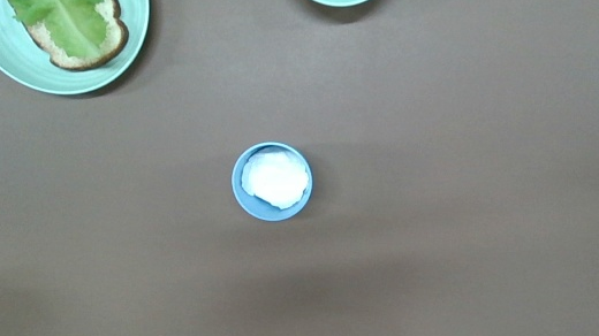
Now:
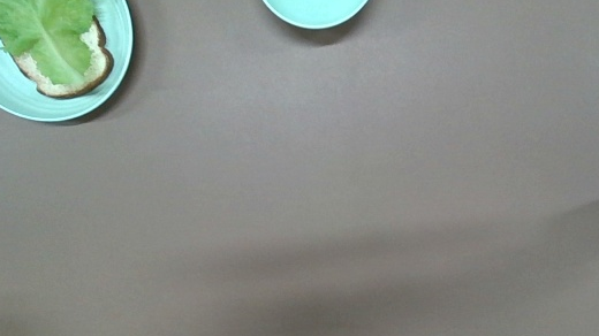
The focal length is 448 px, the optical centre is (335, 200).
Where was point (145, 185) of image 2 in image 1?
[160, 162]
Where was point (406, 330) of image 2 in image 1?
[415, 313]
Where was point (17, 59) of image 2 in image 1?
[30, 28]
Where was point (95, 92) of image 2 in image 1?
[109, 65]
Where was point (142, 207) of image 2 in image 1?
[156, 184]
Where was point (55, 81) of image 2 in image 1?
[70, 52]
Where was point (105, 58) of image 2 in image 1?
[120, 30]
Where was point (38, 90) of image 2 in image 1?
[52, 61]
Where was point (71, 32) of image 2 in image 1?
[86, 2]
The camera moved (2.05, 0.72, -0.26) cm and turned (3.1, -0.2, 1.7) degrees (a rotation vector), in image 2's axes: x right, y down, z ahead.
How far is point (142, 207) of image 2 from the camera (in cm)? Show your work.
Match in image 1: (156, 184)
Lens distortion: small
Corrected for the turn = (156, 184) rotated by (-3.1, 0.2, -1.7) degrees = (158, 214)
Shift in x = 158 − 142 = 16 px
Pixels from centre = 158 − 335 = -177 px
Depth = (focal length × move right − pixels from centre × move ahead) / shift = (448 × 2.05 − (-177) × (-0.26)) / 16 = (918.4 − 46.02) / 16 = 872.38 / 16 = 54.5 cm
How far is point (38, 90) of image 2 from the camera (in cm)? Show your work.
Match in image 1: (52, 61)
Lens distortion: small
Corrected for the turn = (52, 61) rotated by (-3.1, 0.2, -1.7) degrees = (55, 96)
Shift in x = 55 − 38 = 17 px
Pixels from centre = 55 − 335 = -280 px
Depth = (focal length × move right − pixels from centre × move ahead) / shift = (448 × 2.05 − (-280) × (-0.26)) / 17 = (918.4 − 72.8) / 17 = 845.6 / 17 = 49.7 cm
